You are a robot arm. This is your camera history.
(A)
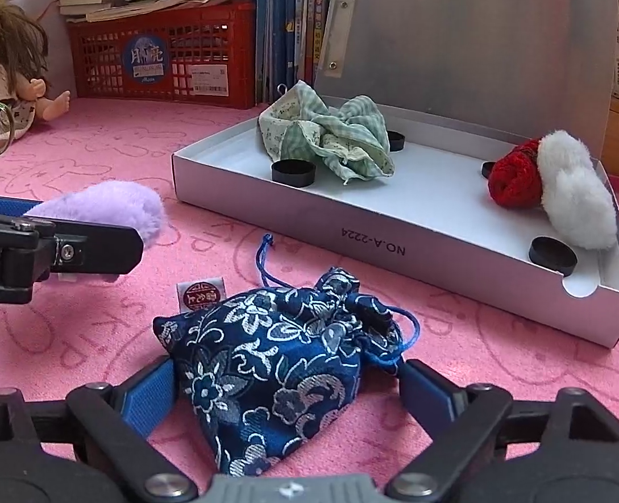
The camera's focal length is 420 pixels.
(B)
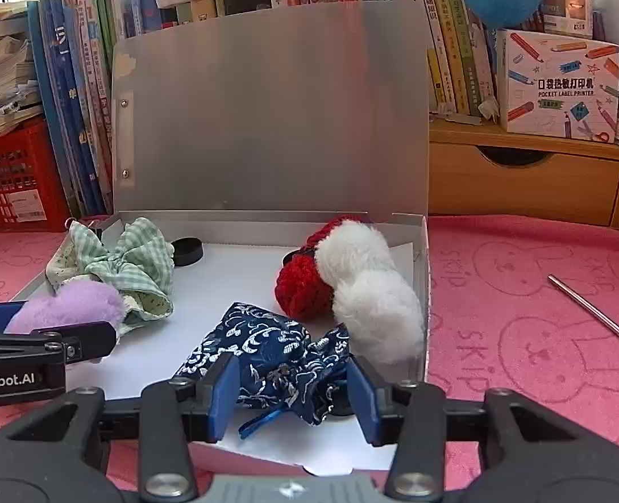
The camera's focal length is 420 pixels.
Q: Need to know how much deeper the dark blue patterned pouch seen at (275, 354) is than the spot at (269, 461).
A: approximately 4.9 centimetres
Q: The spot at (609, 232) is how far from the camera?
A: approximately 33.1 centimetres
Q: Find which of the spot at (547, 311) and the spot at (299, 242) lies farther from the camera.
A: the spot at (299, 242)
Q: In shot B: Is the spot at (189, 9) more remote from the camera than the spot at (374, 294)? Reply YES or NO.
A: YES
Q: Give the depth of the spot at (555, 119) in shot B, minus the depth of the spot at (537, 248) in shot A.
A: 8.9 centimetres
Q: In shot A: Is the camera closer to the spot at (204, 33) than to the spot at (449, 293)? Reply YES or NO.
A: NO
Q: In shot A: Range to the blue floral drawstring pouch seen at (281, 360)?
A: approximately 12.3 centimetres
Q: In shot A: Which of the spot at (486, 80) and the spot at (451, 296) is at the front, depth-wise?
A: the spot at (451, 296)
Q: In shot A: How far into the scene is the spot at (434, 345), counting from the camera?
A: approximately 18.6 centimetres
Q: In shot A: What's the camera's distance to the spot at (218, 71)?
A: approximately 51.2 centimetres
